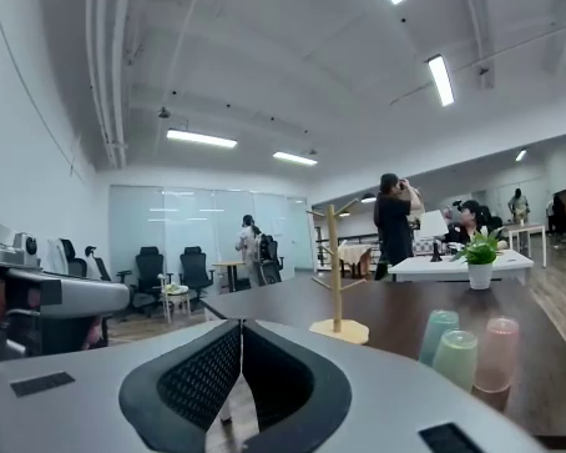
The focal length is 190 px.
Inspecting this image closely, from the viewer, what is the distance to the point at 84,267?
37.62 inches

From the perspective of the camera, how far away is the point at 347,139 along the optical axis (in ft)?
15.986

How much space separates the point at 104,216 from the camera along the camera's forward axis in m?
2.398

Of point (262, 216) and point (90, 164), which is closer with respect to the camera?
point (90, 164)

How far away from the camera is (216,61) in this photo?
2155 mm

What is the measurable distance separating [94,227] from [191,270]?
1.941m

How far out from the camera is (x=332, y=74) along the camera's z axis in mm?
2736

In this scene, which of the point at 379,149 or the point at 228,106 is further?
the point at 379,149

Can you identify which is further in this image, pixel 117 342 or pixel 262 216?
pixel 262 216

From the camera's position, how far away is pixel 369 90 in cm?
312.7

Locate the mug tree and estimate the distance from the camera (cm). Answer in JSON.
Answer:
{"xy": [335, 280], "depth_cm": 46.8}

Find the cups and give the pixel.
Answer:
(459,357)

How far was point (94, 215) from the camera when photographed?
89.58 inches

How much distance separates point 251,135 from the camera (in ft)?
13.134

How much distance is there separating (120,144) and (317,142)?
4553 millimetres

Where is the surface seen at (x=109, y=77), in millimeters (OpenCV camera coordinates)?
(-1656, -1535, 1091)

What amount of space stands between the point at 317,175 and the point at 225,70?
397.2 centimetres

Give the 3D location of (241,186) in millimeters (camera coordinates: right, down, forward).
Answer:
(-990, -970, 4415)

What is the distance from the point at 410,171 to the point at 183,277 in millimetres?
5195
